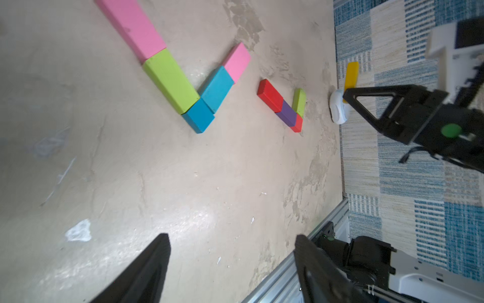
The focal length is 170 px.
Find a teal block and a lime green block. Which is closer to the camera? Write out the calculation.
Teal block: at (214, 90), depth ≈ 22.0 cm
Lime green block: at (162, 68), depth ≈ 17.4 cm
Comparison: 17.4 < 22.0
Answer: lime green block
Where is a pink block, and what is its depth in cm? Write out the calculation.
Position in the image: (125, 14)
Endpoints: (119, 32), (144, 13)
Apparent size = √((144 − 119)² + (32 − 13)²) = 31 px
Physical size ≈ 3.0 cm
Distance = focal length × physical size / apparent size = 170 × 3.0 / 31 = 16.5 cm
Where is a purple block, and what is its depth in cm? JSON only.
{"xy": [288, 115], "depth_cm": 34.4}
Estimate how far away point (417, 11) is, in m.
0.513
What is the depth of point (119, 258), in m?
0.157
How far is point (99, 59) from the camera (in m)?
0.150
